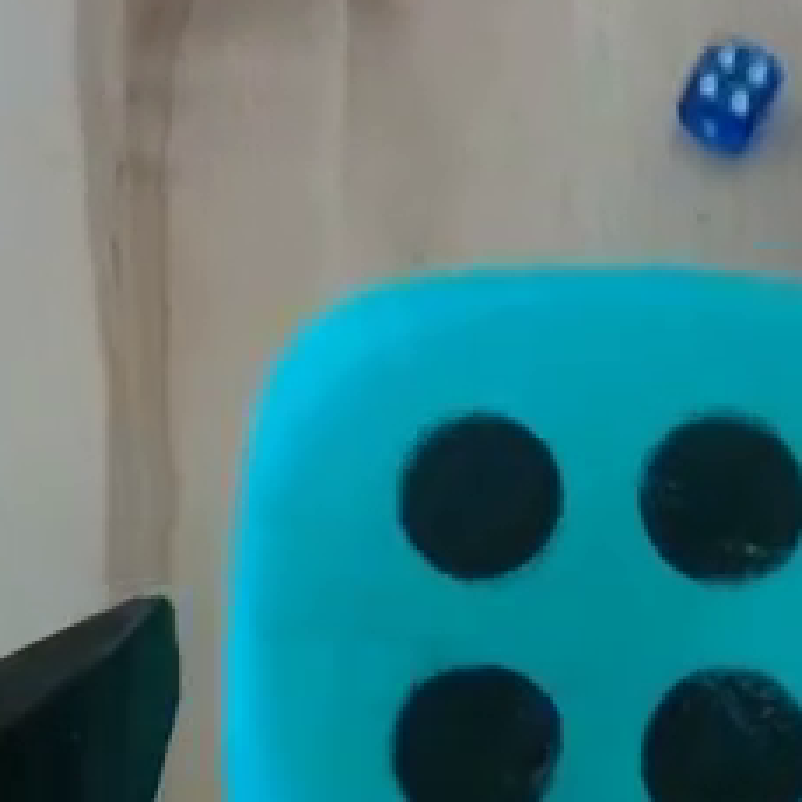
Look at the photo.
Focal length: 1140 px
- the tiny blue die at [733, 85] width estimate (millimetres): 15
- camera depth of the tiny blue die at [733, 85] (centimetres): 19.0
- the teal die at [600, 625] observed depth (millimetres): 104
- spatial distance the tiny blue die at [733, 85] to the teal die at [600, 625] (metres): 0.119
